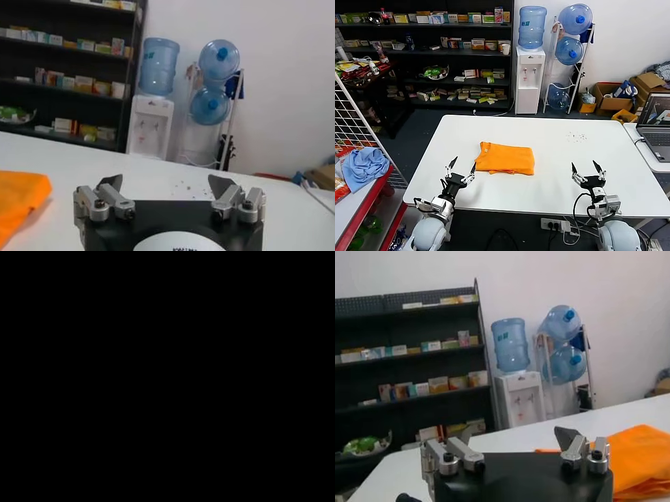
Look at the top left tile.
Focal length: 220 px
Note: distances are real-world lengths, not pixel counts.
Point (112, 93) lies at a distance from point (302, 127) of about 1.7 meters.
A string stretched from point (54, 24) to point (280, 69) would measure 1.9 meters.
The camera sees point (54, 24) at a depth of 1.8 meters.
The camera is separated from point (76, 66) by 1.9 meters.
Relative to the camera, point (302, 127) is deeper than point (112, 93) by 0.3 meters.
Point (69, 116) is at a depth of 2.0 meters.
